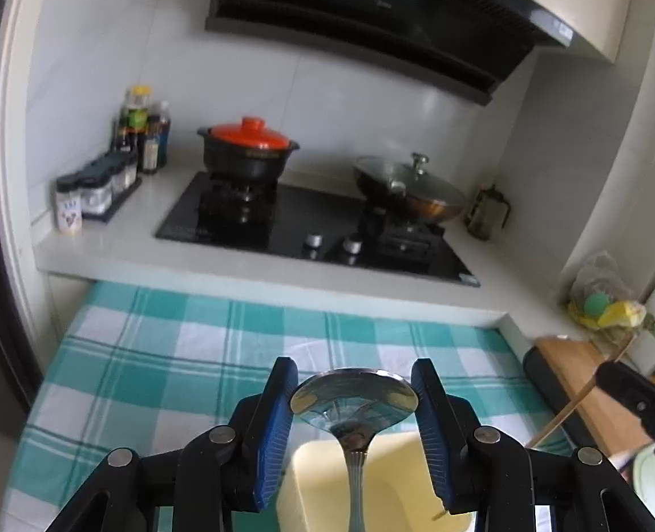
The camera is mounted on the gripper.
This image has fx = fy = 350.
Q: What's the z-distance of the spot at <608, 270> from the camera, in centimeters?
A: 75.5 cm
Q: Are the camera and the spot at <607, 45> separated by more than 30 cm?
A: yes
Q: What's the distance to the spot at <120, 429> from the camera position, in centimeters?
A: 36.0 cm
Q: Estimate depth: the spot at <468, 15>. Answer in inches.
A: 28.0 in
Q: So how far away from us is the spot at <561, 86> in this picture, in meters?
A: 0.850 m
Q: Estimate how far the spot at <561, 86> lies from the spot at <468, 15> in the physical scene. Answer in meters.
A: 0.417 m
